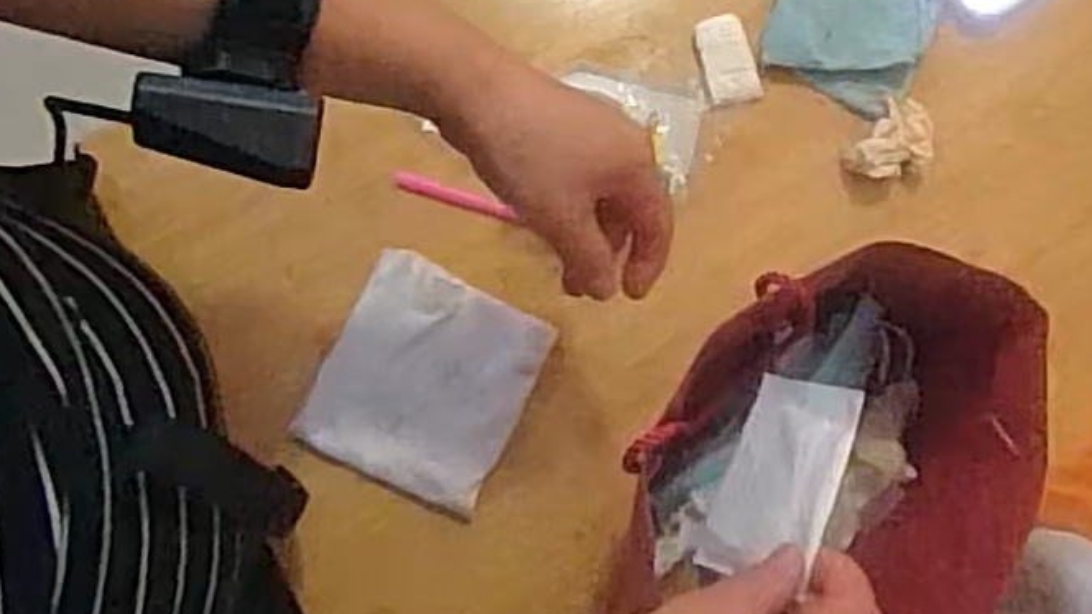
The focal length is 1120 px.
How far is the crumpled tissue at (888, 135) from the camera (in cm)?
65.1
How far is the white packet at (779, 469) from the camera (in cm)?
44.3
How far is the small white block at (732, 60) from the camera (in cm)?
66.3
